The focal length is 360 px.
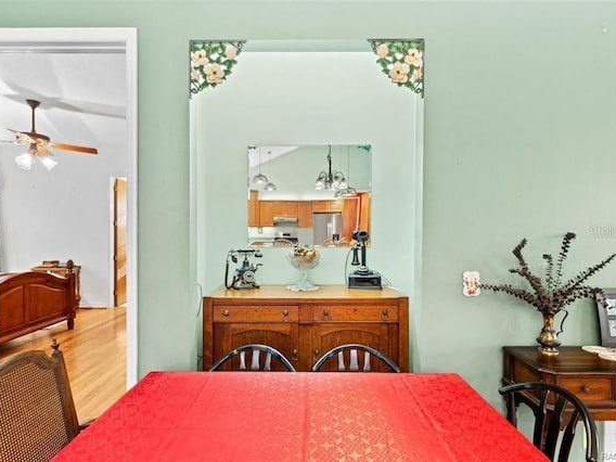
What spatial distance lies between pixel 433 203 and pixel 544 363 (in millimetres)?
917

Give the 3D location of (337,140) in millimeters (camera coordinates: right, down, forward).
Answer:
(233, -710, 2827)

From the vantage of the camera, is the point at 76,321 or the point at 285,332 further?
the point at 76,321

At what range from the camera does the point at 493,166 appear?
1939mm

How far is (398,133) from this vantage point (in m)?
2.81

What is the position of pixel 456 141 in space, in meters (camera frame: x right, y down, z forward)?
(0.79, -0.48, 1.94)

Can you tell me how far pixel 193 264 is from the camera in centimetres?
196

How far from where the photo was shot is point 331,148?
2.83 m

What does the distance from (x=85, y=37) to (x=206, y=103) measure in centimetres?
100

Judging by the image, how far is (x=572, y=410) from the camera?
1.62m

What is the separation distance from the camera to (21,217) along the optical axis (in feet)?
19.8

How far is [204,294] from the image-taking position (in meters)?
2.63

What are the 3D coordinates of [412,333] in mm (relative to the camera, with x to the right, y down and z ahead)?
(621, 608, 2143)

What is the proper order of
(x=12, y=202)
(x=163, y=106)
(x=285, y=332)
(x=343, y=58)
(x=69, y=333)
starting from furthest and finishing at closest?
(x=12, y=202), (x=69, y=333), (x=343, y=58), (x=285, y=332), (x=163, y=106)

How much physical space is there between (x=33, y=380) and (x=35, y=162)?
6.10 metres

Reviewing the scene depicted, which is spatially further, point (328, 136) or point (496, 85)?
point (328, 136)

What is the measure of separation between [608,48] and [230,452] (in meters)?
2.60

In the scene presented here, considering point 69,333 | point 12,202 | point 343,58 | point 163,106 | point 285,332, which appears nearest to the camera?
point 163,106

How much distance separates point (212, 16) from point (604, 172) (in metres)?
2.25

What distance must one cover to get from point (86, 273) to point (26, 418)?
5.69 metres

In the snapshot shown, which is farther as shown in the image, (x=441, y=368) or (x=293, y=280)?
(x=293, y=280)

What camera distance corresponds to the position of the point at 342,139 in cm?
283

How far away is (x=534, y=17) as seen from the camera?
1.92 metres
